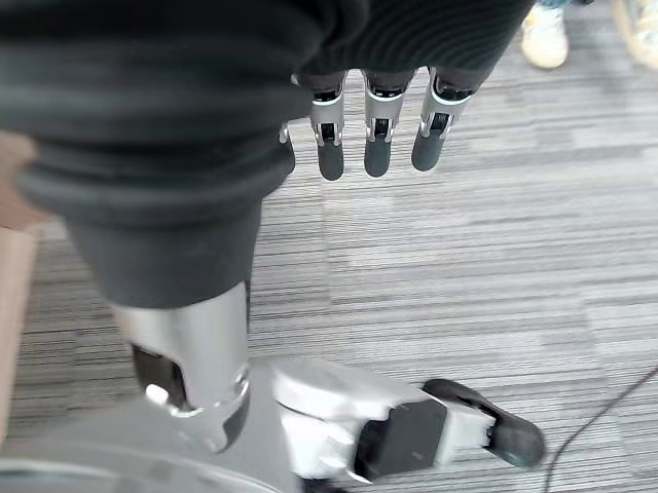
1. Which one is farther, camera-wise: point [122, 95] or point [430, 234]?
point [430, 234]
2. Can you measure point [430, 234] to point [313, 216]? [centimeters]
20.7 centimetres
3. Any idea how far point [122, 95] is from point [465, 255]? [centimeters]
58.0 centimetres
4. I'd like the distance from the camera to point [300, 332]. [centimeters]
52.6 centimetres
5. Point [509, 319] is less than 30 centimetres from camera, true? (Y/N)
N
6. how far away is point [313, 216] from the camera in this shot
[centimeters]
58.1 centimetres
